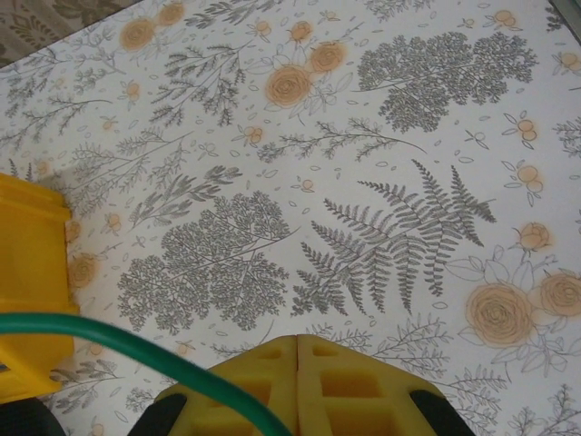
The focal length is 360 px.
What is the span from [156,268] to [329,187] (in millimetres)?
156

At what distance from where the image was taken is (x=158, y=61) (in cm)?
34.6

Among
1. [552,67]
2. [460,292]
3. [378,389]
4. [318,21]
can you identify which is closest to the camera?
[378,389]

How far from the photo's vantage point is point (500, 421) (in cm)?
21.5

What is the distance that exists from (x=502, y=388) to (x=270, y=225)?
0.618 ft

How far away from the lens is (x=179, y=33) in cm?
34.9

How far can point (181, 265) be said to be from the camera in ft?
0.942

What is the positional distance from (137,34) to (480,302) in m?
0.397

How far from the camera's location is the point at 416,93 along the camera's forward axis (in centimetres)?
27.9

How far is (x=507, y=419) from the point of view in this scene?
8.43 inches

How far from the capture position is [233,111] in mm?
312

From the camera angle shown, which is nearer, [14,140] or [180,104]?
[180,104]

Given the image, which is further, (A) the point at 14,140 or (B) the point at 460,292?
(A) the point at 14,140

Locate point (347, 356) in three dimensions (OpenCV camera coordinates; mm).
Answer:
(12, 30, 77)

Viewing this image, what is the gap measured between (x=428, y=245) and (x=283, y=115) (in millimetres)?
156

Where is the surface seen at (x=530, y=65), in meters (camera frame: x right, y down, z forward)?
(0.179, -0.114, 0.264)

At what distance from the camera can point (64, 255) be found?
31.1 cm
